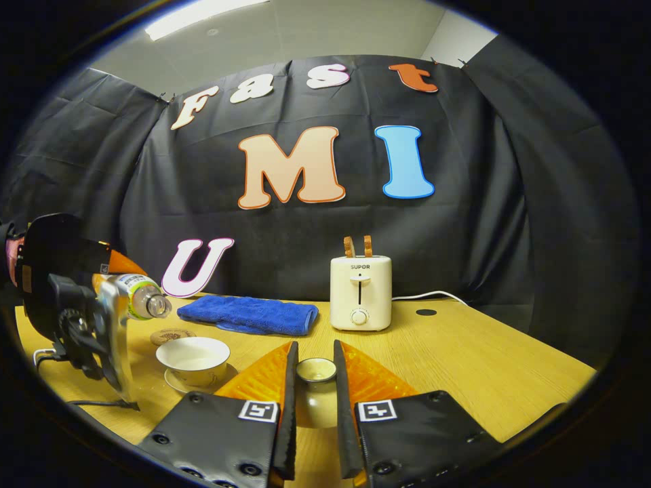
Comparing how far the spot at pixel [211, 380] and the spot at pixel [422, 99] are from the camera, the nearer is the spot at pixel [211, 380].
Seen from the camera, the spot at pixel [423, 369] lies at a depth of 0.24 m.
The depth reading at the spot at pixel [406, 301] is 0.65 m.
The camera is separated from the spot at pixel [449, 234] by 0.59 m.
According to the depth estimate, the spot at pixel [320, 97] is 0.73 m from the camera.
